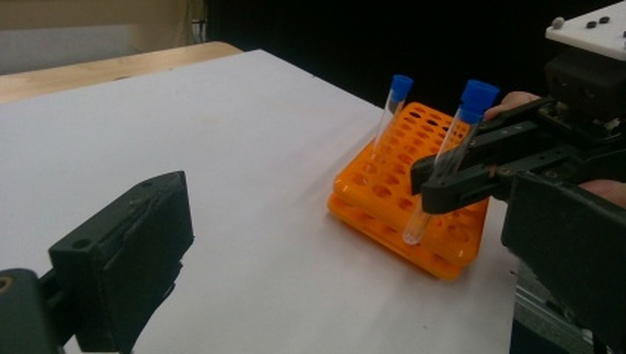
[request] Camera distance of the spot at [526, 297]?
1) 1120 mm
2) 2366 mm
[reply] 1) 1120 mm
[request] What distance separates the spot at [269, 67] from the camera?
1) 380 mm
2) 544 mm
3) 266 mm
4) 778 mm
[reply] 2) 544 mm
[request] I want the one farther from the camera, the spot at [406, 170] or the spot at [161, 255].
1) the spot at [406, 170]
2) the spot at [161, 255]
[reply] 1) the spot at [406, 170]
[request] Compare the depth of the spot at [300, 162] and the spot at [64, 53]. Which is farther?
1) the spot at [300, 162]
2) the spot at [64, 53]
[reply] 2) the spot at [64, 53]
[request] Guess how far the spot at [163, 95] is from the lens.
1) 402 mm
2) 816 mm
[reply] 1) 402 mm
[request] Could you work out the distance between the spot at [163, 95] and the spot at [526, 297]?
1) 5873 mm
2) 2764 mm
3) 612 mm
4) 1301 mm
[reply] 4) 1301 mm
